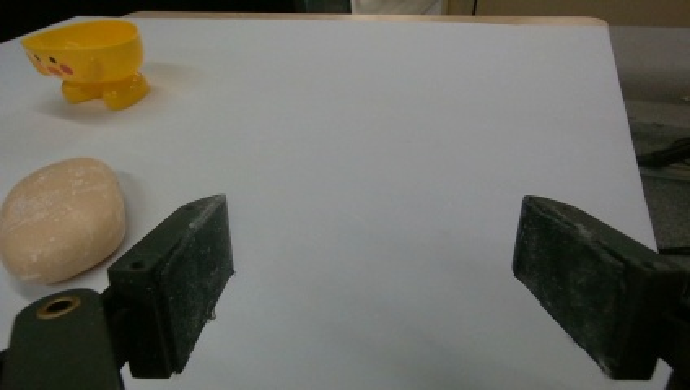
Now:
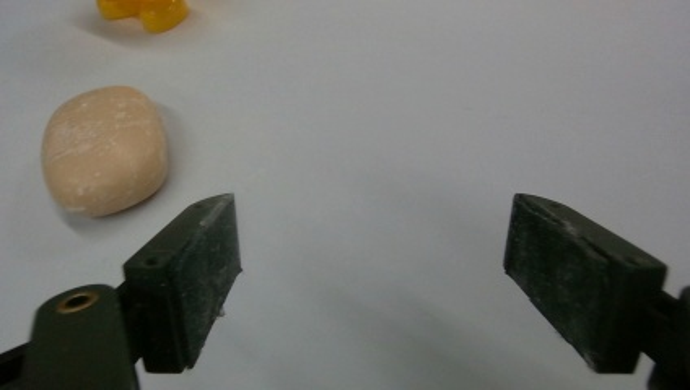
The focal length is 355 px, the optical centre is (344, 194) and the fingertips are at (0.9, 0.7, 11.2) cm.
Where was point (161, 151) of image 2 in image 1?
[119, 212]
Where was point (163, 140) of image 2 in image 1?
[121, 201]
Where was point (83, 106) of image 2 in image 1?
[41, 179]
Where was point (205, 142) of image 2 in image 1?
[164, 200]
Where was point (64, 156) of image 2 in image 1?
[19, 226]
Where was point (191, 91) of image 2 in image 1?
[150, 157]
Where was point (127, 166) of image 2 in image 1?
[83, 228]
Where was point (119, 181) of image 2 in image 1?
[75, 243]
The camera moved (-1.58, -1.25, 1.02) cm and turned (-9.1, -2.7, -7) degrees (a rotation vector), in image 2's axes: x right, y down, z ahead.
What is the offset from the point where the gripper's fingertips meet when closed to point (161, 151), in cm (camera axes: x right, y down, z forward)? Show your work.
Same point in image 1: (119, 212)
Lens distortion: small
Without the rotation = (119, 212) rotated by (9.1, 2.7, 7) degrees = (142, 130)
Parallax in y = 130 - 151 = -21 px
Pixels from centre = 130 - 194 = -64 px
Depth = (focal length × move down - pixels from centre × move ahead) / parallax = (355 × (-1.25) - (-64) × 1.02) / (-21) = (-443.75 - (-65.28)) / (-21) = -378.47 / (-21) = 18.0 cm
Right of the camera = (x - centre x) × depth / focal length = (161 - 344) × 18.0 / 355 = -9.3 cm
Down from the camera = (y - centre y) × depth / focal length = (151 - 194) × 18.0 / 355 = -2.2 cm
Offset = (right, down, depth) - fingertips = (-9.3, -2.2, 18.0) - (0.9, 0.7, 11.2) = (-10.2, -2.9, 6.8) cm
Would closing now pinch that exact spot? no
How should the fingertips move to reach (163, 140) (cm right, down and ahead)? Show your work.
Same point in image 1: (121, 201)
Lens distortion: small
Without the rotation = (121, 201) rotated by (9.1, 2.7, 7) degrees = (145, 119)
Parallax in y = 119 - 140 = -21 px
Pixels from centre = 119 - 194 = -75 px
Depth = (focal length × move down - pixels from centre × move ahead) / parallax = (355 × (-1.25) - (-75) × 1.02) / (-21) = (-443.75 - (-76.5)) / (-21) = -367.25 / (-21) = 17.5 cm
Right of the camera = (x - centre x) × depth / focal length = (163 - 344) × 17.5 / 355 = -8.9 cm
Down from the camera = (y - centre y) × depth / focal length = (140 - 194) × 17.5 / 355 = -2.7 cm
Offset = (right, down, depth) - fingertips = (-8.9, -2.7, 17.5) - (0.9, 0.7, 11.2) = (-9.8, -3.4, 6.3) cm
Would closing now pinch that exact spot? no
